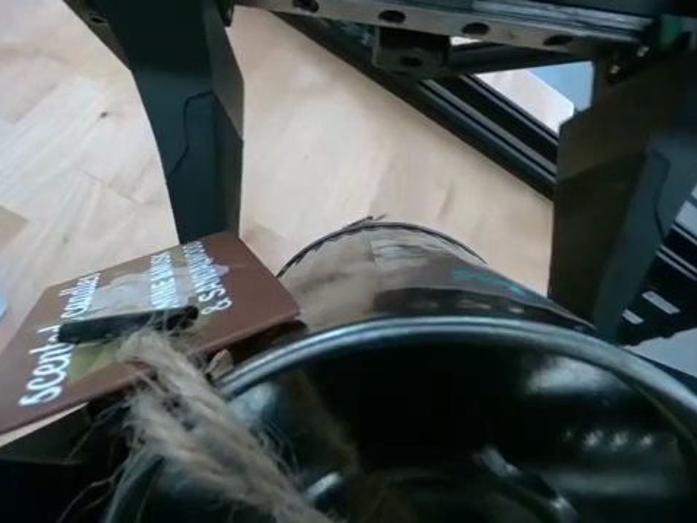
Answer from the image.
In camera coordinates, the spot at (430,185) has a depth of 46 centimetres.
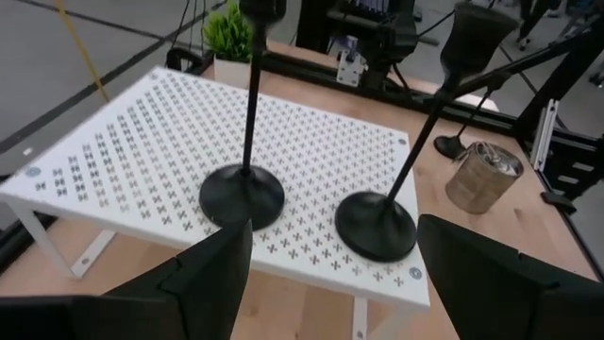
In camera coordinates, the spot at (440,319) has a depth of 36 centimetres.
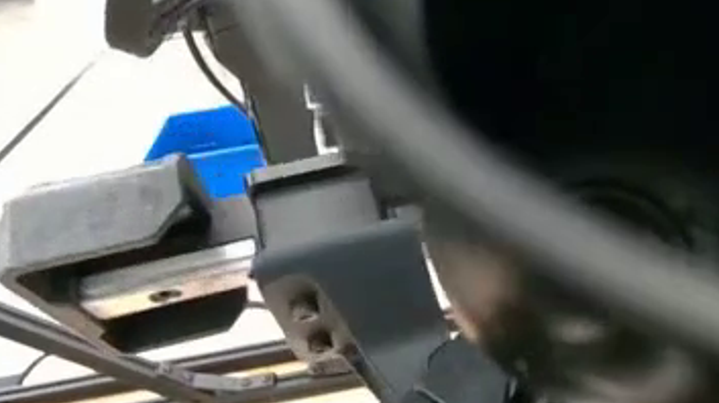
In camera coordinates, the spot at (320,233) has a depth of 12 centimetres.
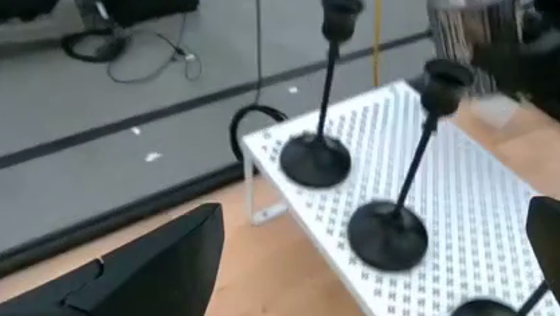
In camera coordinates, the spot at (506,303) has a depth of 33 centimetres.
